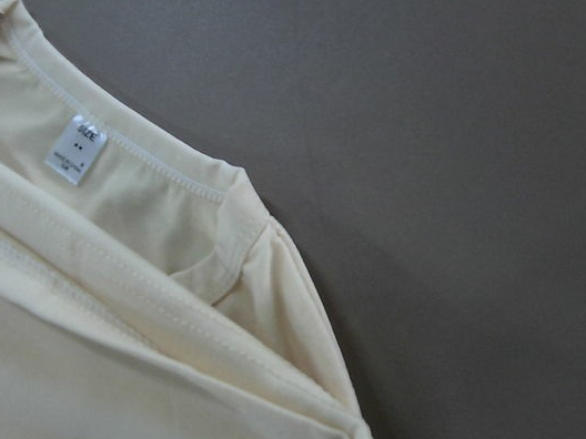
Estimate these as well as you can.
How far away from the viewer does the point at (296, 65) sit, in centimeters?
Around 21.4 cm.

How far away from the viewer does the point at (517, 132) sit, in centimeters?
Around 19.0 cm.

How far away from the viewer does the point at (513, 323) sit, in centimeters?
Around 18.1 cm.

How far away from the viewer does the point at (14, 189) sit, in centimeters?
Around 21.2 cm.

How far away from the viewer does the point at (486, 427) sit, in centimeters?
Around 17.9 cm.

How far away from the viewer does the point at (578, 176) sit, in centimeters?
Around 18.3 cm.

